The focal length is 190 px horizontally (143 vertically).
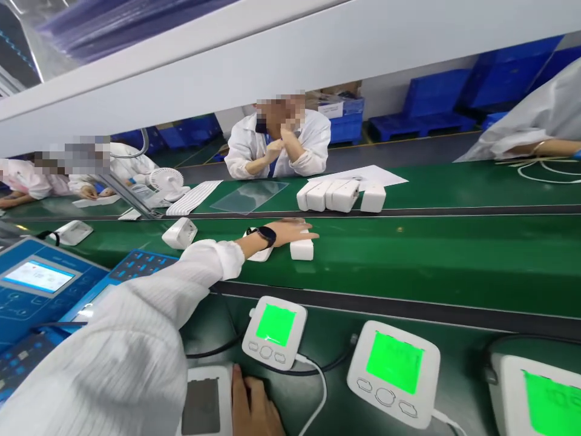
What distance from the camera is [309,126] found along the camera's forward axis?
2.842ft

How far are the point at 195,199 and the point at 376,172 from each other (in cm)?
79.6

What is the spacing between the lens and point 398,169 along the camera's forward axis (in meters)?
0.971

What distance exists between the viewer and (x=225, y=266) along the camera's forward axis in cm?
27.8

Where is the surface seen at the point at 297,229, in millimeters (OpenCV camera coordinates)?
(15, 36, 468)

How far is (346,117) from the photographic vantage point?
2823 millimetres

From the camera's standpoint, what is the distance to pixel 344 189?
0.621 metres

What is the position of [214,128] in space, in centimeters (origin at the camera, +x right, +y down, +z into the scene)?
(-230.3, -364.8, 569.2)

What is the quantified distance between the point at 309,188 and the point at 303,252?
0.296 metres

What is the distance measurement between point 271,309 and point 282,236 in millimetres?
198

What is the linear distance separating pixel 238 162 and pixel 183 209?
0.397 metres

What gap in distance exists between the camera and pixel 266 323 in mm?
351

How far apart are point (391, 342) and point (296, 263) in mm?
281

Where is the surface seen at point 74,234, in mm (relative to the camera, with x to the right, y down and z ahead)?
(-950, 98, 713)

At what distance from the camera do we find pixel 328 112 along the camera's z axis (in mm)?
2764

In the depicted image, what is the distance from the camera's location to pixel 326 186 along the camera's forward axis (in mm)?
651

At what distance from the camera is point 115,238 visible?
89.9 centimetres
